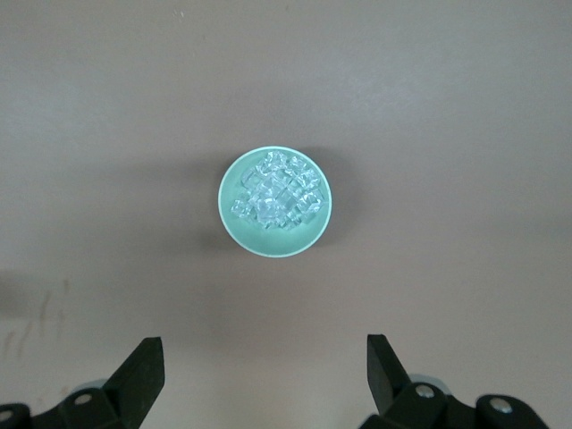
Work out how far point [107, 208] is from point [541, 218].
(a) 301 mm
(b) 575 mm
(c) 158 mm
b
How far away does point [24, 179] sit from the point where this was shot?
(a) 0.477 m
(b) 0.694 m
a
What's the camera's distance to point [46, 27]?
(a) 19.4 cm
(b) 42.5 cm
b
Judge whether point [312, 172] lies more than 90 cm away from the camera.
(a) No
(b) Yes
a
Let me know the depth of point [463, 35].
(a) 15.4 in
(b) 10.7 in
a
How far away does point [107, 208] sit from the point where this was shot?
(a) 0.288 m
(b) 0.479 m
b
